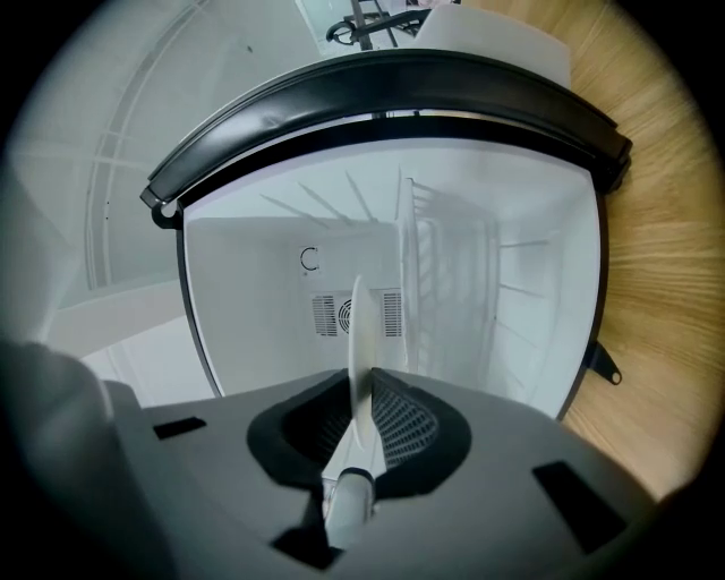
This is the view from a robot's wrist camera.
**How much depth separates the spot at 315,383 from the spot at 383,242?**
About 21.4 cm further away.

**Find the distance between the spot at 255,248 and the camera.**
Its depth is about 23.5 cm.

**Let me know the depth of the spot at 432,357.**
About 31.8 cm.

